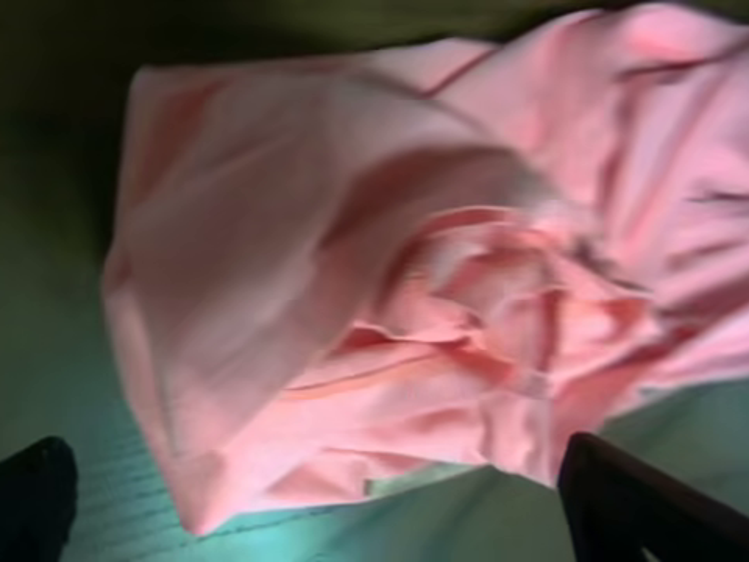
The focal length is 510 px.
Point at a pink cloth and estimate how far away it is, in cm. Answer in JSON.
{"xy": [457, 241], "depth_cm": 16.5}
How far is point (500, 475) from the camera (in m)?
0.242
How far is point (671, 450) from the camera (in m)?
0.266
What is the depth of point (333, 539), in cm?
22.2
